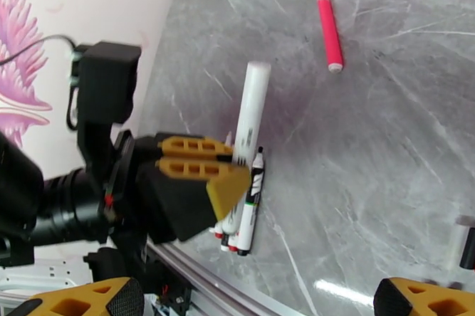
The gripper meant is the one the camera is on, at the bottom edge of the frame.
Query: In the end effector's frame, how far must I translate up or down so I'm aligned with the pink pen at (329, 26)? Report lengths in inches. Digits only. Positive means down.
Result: -2.5
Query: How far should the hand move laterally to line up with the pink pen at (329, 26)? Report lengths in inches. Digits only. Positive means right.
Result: +3.1
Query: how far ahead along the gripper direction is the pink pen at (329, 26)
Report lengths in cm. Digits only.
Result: 27.7
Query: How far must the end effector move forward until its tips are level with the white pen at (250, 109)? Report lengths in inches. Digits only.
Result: 5.8
